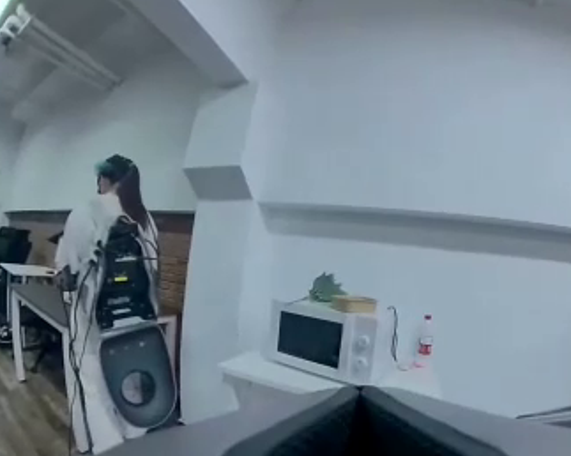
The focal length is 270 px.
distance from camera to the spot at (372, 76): 1382 mm.
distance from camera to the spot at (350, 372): 793 mm.
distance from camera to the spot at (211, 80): 1564 mm.
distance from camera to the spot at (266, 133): 1553 mm.
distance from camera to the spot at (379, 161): 1262 mm.
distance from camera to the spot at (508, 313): 965 mm.
